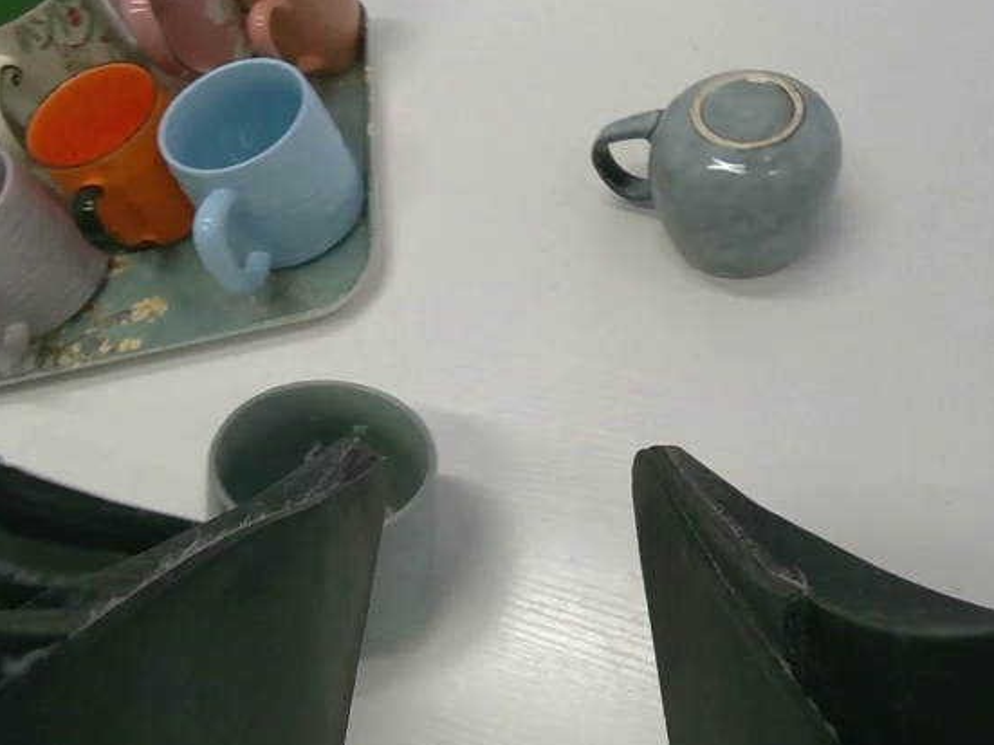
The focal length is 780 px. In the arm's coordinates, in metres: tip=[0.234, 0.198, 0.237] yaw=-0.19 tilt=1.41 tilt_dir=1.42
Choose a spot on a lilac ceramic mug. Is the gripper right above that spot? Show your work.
Lilac ceramic mug: at (8, 224)
Spot straight below the gripper: (618, 663)
Gap right in the picture ≈ -0.328 m
Gap up in the picture ≈ 0.231 m
Picture right, in the arm's axes = (cos(yaw), sin(yaw)) = (cos(-0.19), sin(-0.19)) = (0.982, -0.189)
Picture up, in the arm's axes = (-sin(yaw), cos(yaw)) = (0.189, 0.982)
Move = gap right × picture right + gap up × picture up = -0.328 × (0.982, -0.189) + 0.231 × (0.189, 0.982) = (-0.278, 0.289) m
Goal = tip + move = (0.234, 0.198) + (-0.278, 0.289) = (-0.044, 0.487) m
Distance to move = √((-0.278)² + 0.289²) = 0.401 m
Lined up (within 0.02 m)? 0.401 ≥ 0.02, so no
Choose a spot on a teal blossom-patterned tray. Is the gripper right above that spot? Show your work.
Teal blossom-patterned tray: at (157, 309)
Spot straight below the gripper: (618, 663)
Gap right in the picture ≈ -0.278 m
Gap up in the picture ≈ 0.217 m
Picture right, in the arm's axes = (cos(yaw), sin(yaw)) = (cos(-0.19), sin(-0.19)) = (0.982, -0.189)
Picture up, in the arm's axes = (-sin(yaw), cos(yaw)) = (0.189, 0.982)
Move = gap right × picture right + gap up × picture up = -0.278 × (0.982, -0.189) + 0.217 × (0.189, 0.982) = (-0.232, 0.266) m
Goal = tip + move = (0.234, 0.198) + (-0.232, 0.266) = (0.002, 0.464) m
Distance to move = √((-0.232)² + 0.266²) = 0.353 m
Lined up (within 0.02 m)? 0.353 ≥ 0.02, so no
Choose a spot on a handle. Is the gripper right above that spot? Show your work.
Handle: at (242, 278)
Spot straight below the gripper: (618, 663)
Gap right in the picture ≈ -0.196 m
Gap up in the picture ≈ 0.203 m
Picture right, in the arm's axes = (cos(yaw), sin(yaw)) = (cos(-0.19), sin(-0.19)) = (0.982, -0.189)
Picture up, in the arm's axes = (-sin(yaw), cos(yaw)) = (0.189, 0.982)
Move = gap right × picture right + gap up × picture up = -0.196 × (0.982, -0.189) + 0.203 × (0.189, 0.982) = (-0.154, 0.236) m
Goal = tip + move = (0.234, 0.198) + (-0.154, 0.236) = (0.080, 0.434) m
Distance to move = √((-0.154)² + 0.236²) = 0.282 m
Lined up (within 0.02 m)? 0.282 ≥ 0.02, so no
